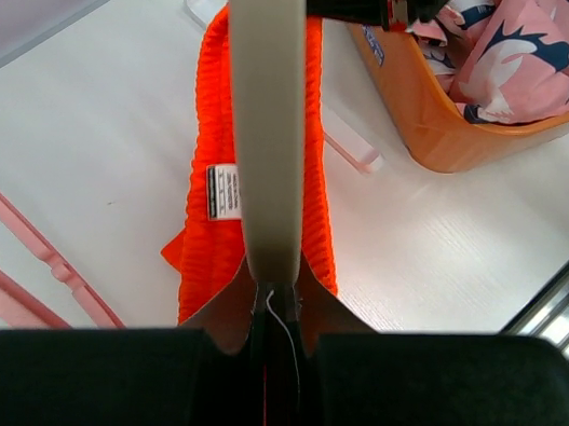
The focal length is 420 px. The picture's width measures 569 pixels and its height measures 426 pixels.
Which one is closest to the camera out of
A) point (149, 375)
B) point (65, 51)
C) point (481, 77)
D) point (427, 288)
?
point (149, 375)

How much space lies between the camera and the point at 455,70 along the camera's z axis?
43.9 cm

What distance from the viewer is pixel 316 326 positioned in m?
0.080

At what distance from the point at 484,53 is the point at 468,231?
0.232 m

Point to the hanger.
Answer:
[268, 98]

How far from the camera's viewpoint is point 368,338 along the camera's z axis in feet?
0.113

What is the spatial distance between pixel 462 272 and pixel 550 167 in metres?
0.194

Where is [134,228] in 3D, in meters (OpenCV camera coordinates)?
(-0.189, 0.019, 0.530)

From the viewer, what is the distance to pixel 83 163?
55.2 centimetres

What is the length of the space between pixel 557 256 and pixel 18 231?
0.676 metres

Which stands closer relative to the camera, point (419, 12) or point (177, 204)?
point (419, 12)

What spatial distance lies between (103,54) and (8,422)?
0.663 m

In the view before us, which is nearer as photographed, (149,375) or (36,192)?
(149,375)

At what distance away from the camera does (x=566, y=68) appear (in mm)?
356

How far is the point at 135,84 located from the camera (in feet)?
1.914

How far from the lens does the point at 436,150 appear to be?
0.489 m

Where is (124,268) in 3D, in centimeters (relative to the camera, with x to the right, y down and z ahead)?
(-19.6, 6.7, 51.7)

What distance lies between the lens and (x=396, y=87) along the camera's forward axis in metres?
0.497
